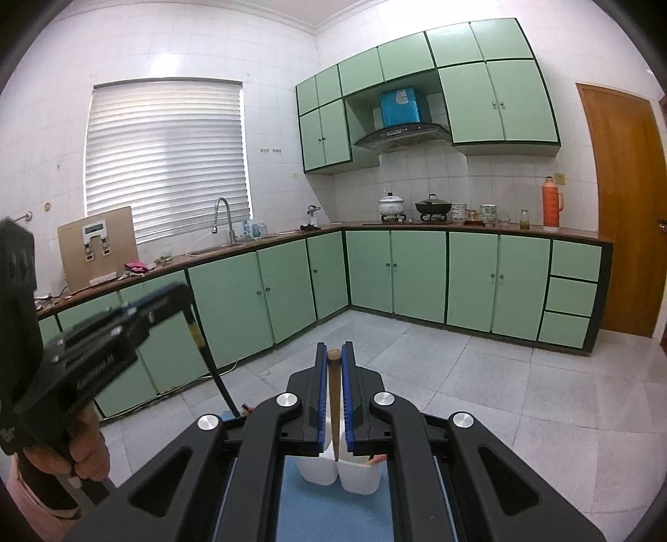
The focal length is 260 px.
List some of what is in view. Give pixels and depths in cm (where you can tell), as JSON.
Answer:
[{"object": "brown bench", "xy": [417, 227], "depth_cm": 172.8}, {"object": "brown wooden chopstick", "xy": [334, 400]}, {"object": "blue mat", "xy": [334, 513]}]

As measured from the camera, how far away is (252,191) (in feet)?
6.876

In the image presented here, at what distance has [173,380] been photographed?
49.52 inches

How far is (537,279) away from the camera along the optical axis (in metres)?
1.215

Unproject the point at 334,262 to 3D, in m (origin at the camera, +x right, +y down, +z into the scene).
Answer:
(0.005, -0.182, 2.186)

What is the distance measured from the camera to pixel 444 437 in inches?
2.40

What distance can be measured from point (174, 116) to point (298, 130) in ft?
4.307

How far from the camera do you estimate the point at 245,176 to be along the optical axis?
2.021 m

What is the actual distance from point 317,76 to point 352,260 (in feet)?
6.314

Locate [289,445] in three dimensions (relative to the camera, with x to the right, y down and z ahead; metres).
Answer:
(-0.013, 0.047, 0.063)

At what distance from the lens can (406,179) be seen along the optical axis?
7.255ft

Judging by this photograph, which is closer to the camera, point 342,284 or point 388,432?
point 388,432

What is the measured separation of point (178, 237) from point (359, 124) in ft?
6.141

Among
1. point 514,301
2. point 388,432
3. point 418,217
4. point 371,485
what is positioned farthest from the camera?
point 418,217

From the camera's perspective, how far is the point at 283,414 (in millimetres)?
70

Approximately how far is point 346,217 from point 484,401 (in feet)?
7.675

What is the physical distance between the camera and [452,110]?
131.8cm

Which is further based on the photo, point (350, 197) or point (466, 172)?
point (350, 197)
